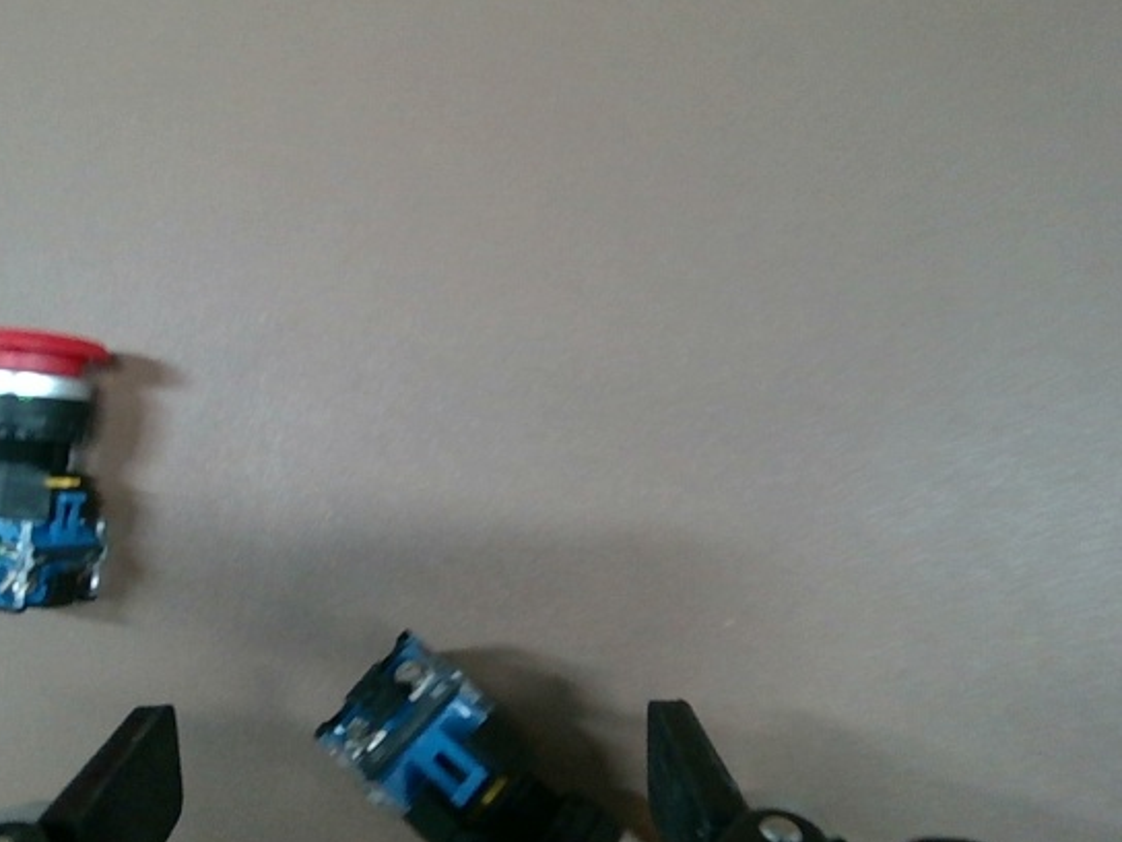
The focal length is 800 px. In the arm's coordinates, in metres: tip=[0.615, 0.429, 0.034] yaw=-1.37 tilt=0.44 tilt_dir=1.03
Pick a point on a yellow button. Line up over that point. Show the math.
Yellow button: at (483, 797)
Spot straight below the gripper: (416, 717)
Gap right in the image ≈ 0.014 m
Gap up in the image ≈ -0.015 m
Image right, in the arm's axes = (cos(yaw), sin(yaw)) = (cos(-1.37), sin(-1.37)) = (0.199, -0.980)
Image up, in the arm's axes = (-sin(yaw), cos(yaw)) = (0.980, 0.199)
Move = gap right × image right + gap up × image up = 0.014 × (0.199, -0.980) + (-0.015) × (0.980, 0.199) = (-0.012, -0.017) m
Target = tip + move = (0.615, 0.429) + (-0.012, -0.017) = (0.603, 0.412) m
Length of the move = √((-0.012)² + (-0.017)²) = 0.021 m
Lined up already (within 0.02 m)? 0.021 ≥ 0.02, so no
